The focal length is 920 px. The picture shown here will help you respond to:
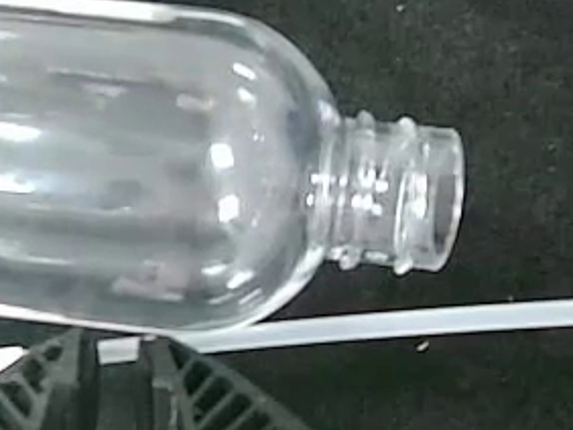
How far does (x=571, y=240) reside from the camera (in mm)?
160

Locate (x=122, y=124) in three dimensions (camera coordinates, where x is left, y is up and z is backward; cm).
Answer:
(2.1, 1.2, -12.0)

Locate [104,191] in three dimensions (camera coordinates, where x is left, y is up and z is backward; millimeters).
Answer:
(24, 3, -122)

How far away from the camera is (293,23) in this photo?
15.9cm

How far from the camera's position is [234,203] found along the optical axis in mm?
123

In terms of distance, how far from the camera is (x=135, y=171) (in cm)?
12.2

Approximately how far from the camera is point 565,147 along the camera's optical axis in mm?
160

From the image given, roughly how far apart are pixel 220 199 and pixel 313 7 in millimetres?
52

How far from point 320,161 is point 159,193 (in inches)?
0.88

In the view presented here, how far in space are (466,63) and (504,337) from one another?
0.152 ft

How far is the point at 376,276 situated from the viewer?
6.21 inches

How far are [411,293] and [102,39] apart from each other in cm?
6.9

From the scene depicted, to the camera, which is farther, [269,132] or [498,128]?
[498,128]

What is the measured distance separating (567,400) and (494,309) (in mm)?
19

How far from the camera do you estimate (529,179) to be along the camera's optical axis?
6.29 inches

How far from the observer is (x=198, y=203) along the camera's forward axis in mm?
122

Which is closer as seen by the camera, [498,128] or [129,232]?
[129,232]

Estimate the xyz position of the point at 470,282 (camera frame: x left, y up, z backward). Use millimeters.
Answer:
(-30, -11, -159)

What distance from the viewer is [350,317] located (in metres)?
0.158

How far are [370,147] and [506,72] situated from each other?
0.043 m

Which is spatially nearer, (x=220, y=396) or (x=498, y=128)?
(x=220, y=396)
